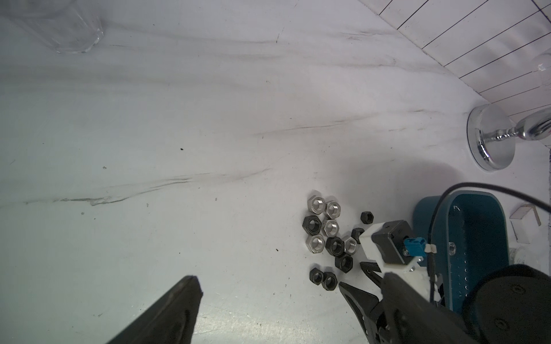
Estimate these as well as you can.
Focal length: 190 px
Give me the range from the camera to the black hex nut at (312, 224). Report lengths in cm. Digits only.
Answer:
28.1
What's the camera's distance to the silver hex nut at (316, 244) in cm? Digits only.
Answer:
27.9
